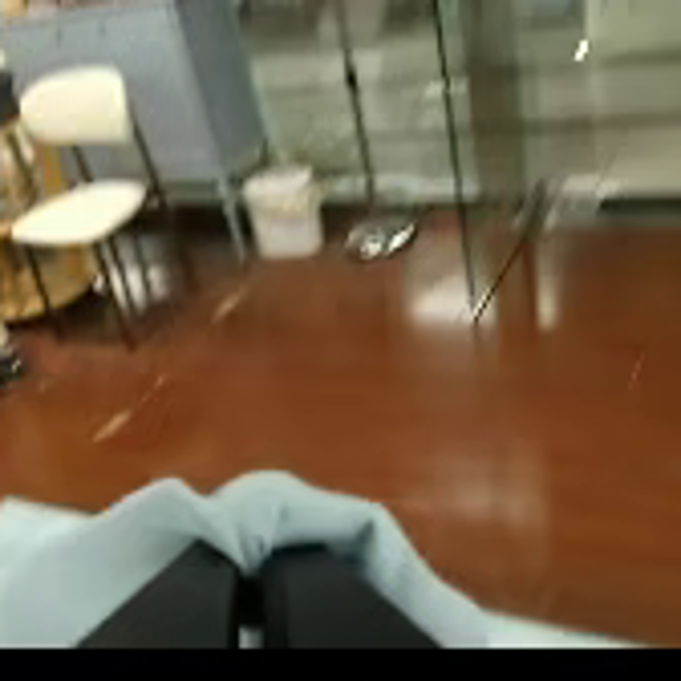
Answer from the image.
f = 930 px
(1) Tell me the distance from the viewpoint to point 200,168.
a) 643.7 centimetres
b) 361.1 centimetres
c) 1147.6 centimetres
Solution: b
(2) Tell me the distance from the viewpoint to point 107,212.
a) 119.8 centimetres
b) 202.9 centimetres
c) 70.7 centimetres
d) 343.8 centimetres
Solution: d
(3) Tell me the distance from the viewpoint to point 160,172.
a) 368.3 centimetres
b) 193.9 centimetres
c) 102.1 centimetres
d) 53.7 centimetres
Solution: a
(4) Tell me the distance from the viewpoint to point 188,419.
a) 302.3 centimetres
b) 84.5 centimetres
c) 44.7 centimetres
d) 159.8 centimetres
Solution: a
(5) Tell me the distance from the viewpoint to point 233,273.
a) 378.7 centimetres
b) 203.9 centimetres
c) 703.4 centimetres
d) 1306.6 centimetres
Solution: a
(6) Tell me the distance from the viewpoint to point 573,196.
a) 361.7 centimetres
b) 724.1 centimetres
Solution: a
